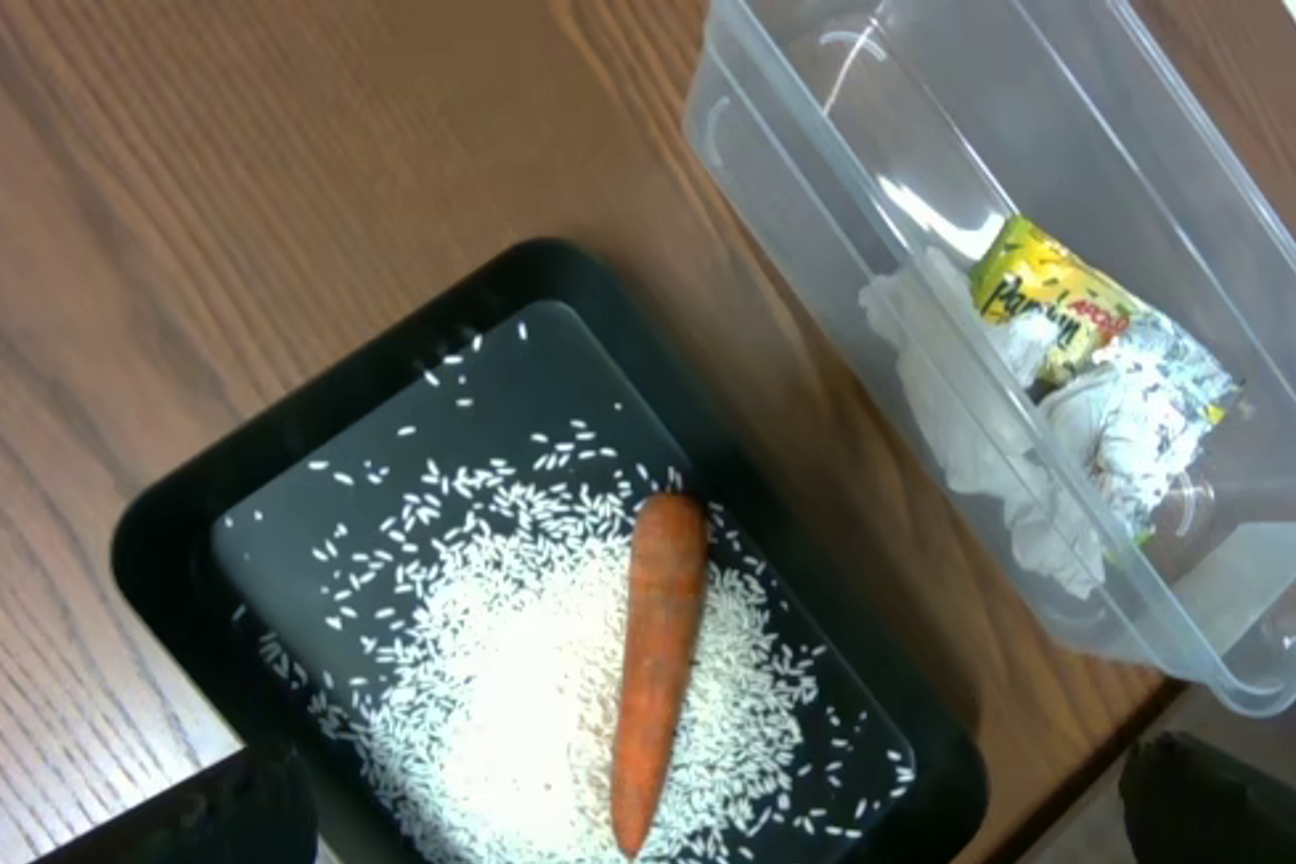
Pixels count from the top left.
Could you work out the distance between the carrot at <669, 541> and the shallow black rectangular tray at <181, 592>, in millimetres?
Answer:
166 mm
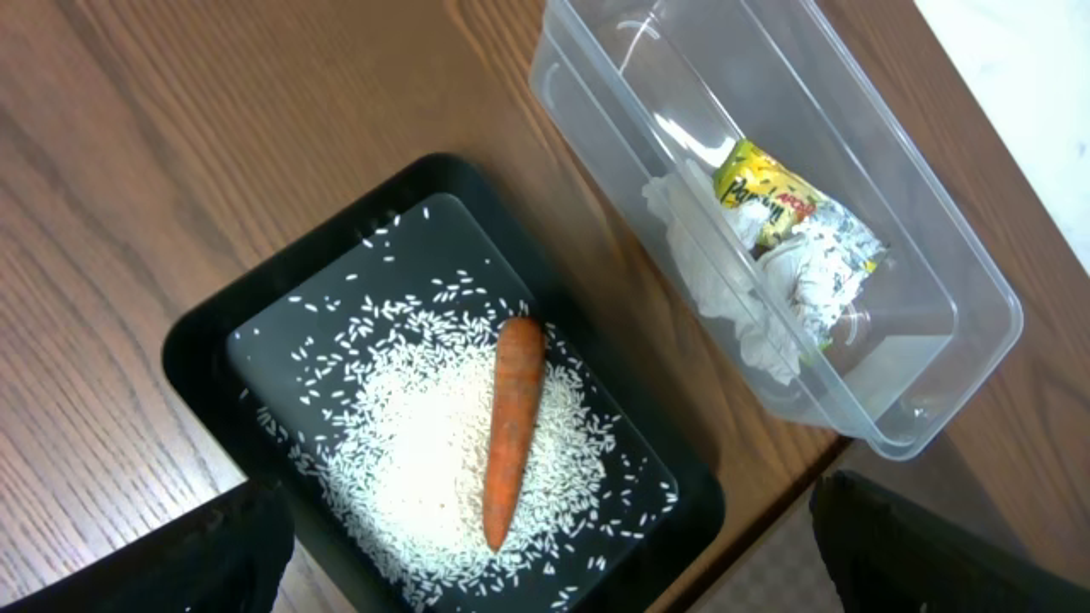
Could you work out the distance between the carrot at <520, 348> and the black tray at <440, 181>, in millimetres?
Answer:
110 mm
